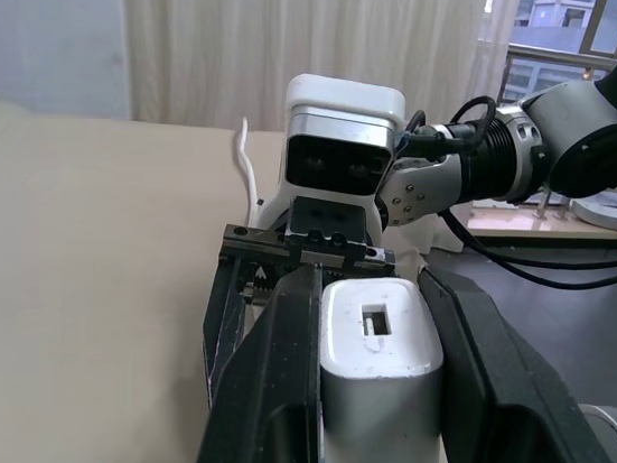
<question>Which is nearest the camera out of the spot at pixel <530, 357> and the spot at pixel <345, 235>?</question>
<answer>spot at pixel <530, 357></answer>
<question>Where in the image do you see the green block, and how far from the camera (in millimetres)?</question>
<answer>green block not visible</answer>
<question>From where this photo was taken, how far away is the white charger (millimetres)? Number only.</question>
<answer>73</answer>
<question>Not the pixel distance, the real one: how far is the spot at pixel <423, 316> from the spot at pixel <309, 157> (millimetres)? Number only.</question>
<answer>107</answer>
